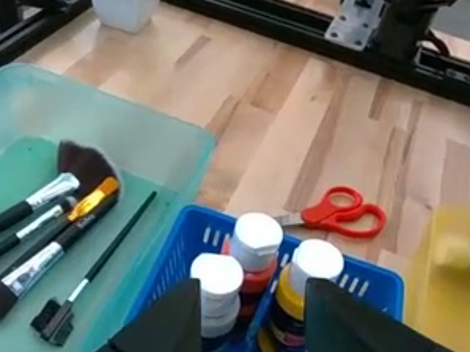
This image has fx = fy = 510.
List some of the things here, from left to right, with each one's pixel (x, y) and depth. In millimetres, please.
makeup brush: [54, 324]; 326 mm
paint bottle: [257, 238]; 277 mm
red scissors: [326, 214]; 435 mm

